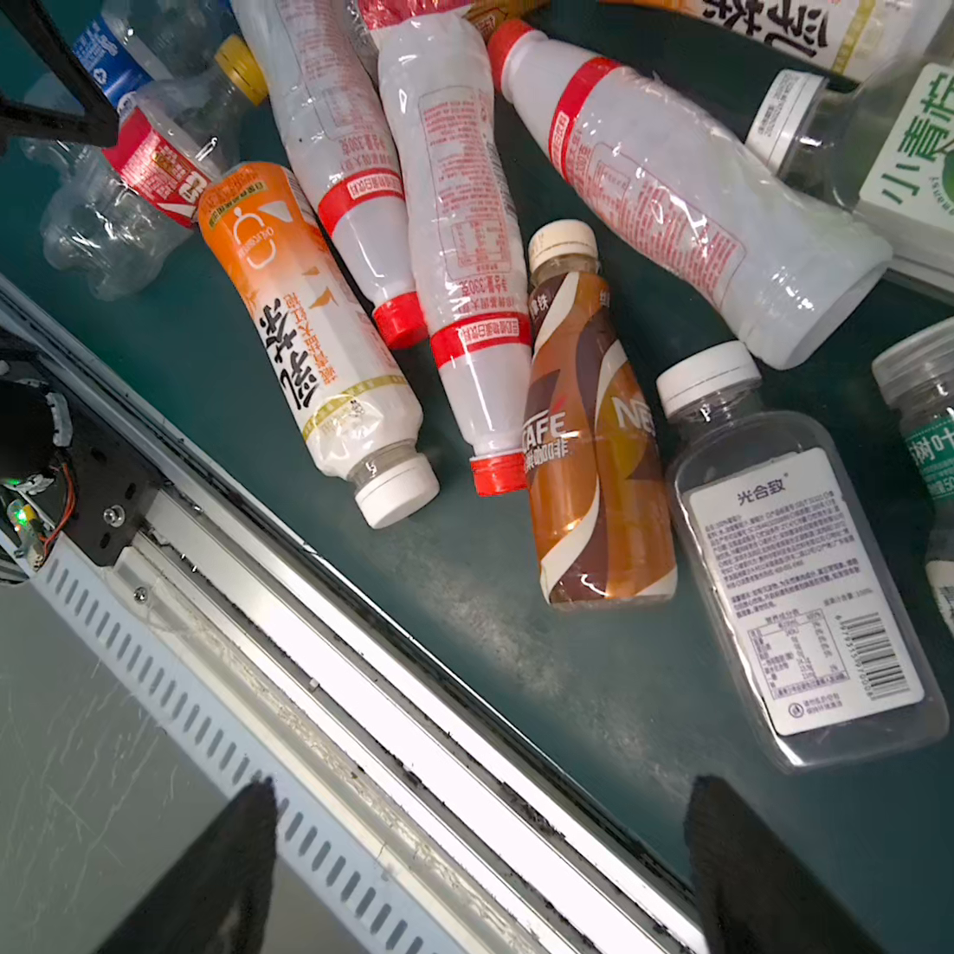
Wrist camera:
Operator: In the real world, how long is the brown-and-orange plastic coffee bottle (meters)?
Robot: The length of the brown-and-orange plastic coffee bottle is about 0.164 metres.
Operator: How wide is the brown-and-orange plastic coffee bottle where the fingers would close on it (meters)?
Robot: Side to side, the width of the brown-and-orange plastic coffee bottle is about 0.052 metres.
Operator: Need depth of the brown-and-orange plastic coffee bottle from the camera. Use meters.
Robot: Judging by eye, the brown-and-orange plastic coffee bottle is 0.237 metres from the camera.
